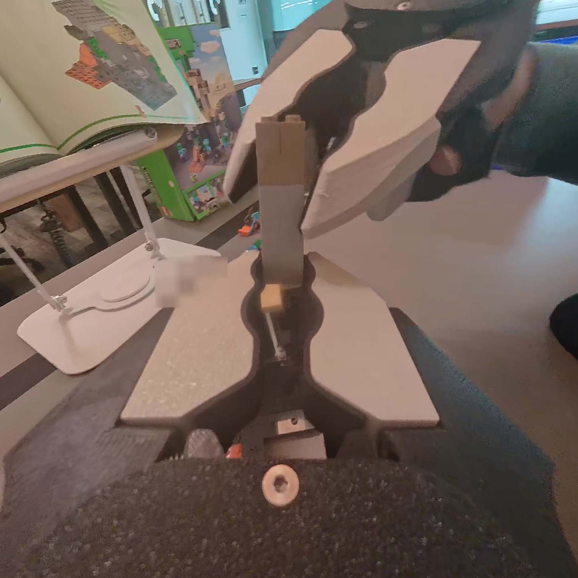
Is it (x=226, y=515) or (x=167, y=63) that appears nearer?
(x=226, y=515)

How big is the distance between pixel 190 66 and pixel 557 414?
603 mm

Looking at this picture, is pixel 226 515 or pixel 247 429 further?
pixel 247 429

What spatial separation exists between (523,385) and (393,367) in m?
0.224

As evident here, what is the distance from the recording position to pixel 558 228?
1.208ft

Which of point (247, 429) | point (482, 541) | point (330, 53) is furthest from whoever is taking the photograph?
point (247, 429)

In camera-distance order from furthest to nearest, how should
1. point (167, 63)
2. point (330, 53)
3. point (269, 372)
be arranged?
point (167, 63), point (269, 372), point (330, 53)

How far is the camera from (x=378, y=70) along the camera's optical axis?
13.7 centimetres

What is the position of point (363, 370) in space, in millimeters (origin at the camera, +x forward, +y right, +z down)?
(75, 18, 20)

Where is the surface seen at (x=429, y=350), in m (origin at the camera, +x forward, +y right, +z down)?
(0.081, 0.037, 0.016)

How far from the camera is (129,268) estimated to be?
0.435m

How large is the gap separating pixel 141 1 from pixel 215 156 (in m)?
0.215

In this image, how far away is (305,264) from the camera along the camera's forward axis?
0.419 feet

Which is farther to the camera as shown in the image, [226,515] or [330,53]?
[330,53]

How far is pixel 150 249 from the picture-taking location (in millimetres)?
437

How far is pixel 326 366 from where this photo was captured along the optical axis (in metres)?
0.076

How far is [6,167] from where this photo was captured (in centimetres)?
24.5

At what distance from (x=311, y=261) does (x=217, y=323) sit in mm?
46

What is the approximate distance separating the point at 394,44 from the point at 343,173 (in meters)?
0.083

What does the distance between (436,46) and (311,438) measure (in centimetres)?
23.5

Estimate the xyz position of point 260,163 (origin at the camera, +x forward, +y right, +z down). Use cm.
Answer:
(9.9, -0.9, -4.2)

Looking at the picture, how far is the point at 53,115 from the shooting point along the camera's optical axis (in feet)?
0.876

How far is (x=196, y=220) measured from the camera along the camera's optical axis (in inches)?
20.88
